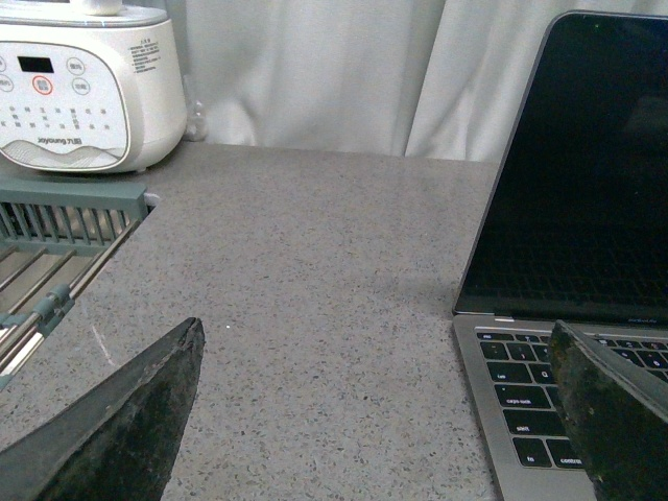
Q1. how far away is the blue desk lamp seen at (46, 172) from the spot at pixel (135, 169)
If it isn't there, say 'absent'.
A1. absent

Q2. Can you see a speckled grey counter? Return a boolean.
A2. true

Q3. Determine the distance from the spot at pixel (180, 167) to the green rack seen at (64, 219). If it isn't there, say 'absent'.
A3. 6.0 in

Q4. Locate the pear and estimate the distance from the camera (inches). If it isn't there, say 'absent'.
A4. absent

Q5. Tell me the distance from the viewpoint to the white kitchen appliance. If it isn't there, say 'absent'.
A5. 17.1 in

